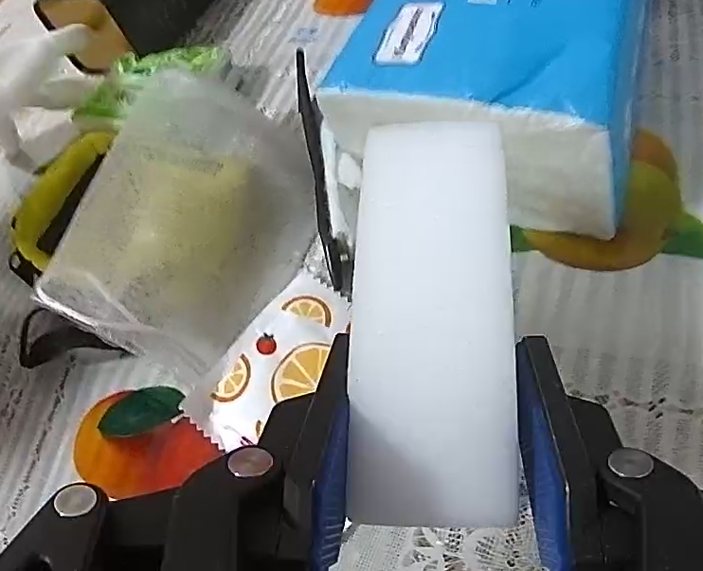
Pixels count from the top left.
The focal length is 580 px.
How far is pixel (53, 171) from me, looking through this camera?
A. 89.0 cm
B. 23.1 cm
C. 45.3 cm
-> B.
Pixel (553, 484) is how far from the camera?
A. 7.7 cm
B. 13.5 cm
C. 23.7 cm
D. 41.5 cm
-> A.
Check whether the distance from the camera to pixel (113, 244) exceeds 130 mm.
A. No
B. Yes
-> B.
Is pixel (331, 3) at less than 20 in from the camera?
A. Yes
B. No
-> A.
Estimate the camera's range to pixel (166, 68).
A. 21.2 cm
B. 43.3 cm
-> A.
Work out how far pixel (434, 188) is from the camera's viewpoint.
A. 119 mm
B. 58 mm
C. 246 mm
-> A.
